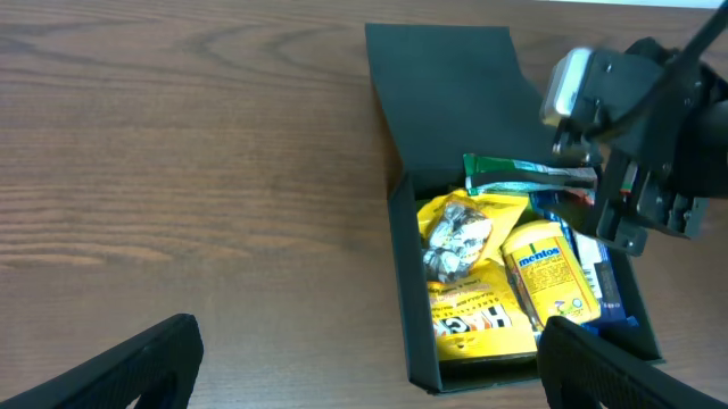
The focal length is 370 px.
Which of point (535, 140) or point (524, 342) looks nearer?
point (524, 342)

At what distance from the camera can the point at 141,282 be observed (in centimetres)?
34.1

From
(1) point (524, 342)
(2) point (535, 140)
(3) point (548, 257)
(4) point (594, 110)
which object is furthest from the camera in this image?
(2) point (535, 140)

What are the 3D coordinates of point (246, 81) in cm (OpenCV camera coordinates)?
(-13.9, -14.3, 42.4)

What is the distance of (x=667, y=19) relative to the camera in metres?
0.56

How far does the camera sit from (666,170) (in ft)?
0.72

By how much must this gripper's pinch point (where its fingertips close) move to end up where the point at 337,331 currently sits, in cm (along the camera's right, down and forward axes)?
(-2.8, 8.6, 25.6)

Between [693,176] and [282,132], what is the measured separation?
35.1cm

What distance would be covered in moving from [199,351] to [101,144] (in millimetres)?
376

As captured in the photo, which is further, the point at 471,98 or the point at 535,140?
the point at 471,98

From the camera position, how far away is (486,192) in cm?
32.5

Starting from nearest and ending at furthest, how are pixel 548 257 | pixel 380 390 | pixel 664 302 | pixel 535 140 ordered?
pixel 548 257, pixel 380 390, pixel 535 140, pixel 664 302

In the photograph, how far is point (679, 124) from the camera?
0.725ft

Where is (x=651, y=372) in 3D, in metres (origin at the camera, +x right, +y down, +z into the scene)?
(0.050, 0.029, 0.065)

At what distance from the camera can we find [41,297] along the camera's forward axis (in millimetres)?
325

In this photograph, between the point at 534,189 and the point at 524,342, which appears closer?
the point at 524,342

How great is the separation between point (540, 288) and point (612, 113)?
163 mm

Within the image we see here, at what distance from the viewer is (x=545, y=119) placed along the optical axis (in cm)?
21.7

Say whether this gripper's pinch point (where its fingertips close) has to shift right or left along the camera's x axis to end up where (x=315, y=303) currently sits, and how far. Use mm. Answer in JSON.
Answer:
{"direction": "left", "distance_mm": 49}

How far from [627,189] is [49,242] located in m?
0.47

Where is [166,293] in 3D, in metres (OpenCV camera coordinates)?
(-0.186, 0.082, 0.341)

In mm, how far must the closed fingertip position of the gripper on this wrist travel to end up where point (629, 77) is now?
218

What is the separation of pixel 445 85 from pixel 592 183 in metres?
0.19

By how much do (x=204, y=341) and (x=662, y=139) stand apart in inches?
15.01

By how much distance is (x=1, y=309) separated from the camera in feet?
1.04

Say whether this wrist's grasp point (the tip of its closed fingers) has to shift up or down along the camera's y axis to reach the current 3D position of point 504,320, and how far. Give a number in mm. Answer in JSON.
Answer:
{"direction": "down", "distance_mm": 59}

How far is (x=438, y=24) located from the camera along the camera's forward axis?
493mm
